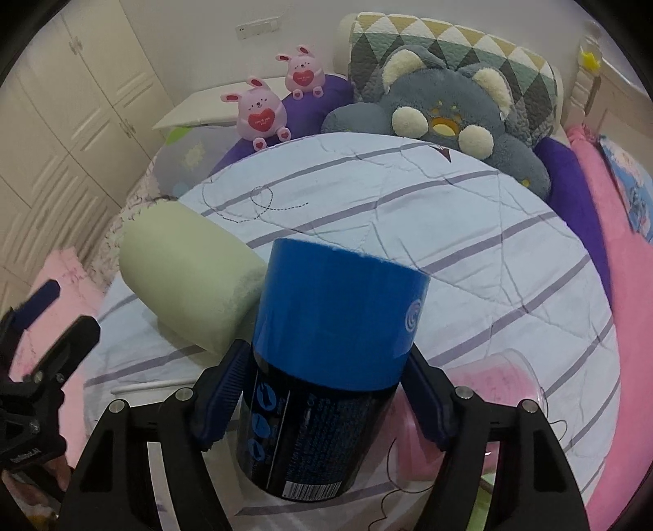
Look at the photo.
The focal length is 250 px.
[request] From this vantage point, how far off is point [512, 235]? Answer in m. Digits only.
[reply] 0.161
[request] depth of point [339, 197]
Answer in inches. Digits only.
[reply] 7.8
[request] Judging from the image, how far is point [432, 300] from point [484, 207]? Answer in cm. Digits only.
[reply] 10.2
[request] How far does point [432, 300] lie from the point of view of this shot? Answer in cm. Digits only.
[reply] 15.4
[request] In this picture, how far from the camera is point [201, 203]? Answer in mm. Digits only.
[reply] 228
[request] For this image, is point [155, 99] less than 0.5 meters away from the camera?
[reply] no
